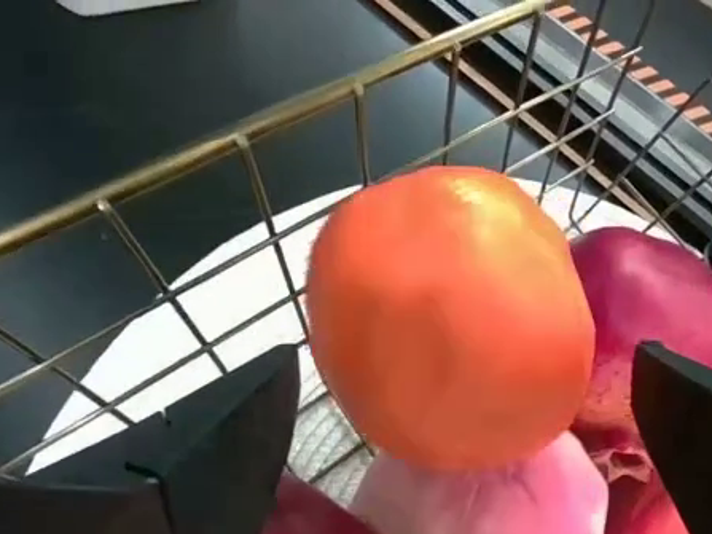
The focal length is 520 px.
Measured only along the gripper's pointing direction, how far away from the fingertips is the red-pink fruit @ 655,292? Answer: 5.8 centimetres.
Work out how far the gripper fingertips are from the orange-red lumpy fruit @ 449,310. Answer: 1.6 centimetres.
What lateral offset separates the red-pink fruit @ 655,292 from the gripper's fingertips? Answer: Right 6.2 centimetres.
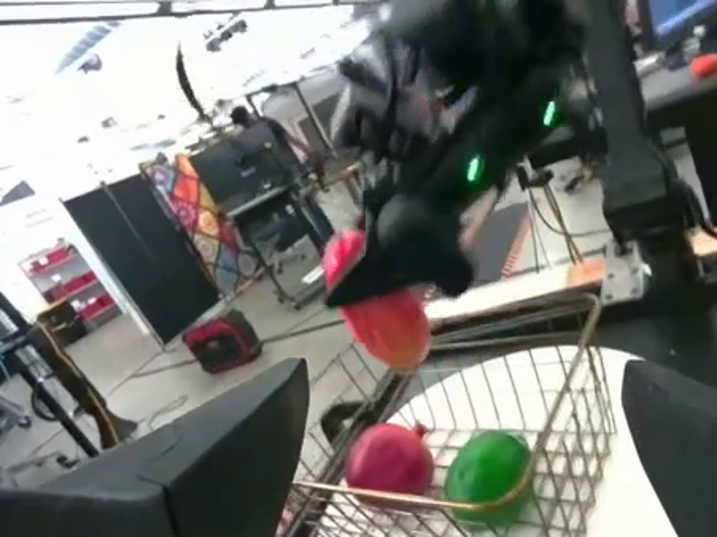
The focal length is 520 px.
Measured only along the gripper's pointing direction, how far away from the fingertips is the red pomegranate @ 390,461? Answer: 27.2 centimetres.
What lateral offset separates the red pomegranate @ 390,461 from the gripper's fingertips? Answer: Left 3.8 centimetres.
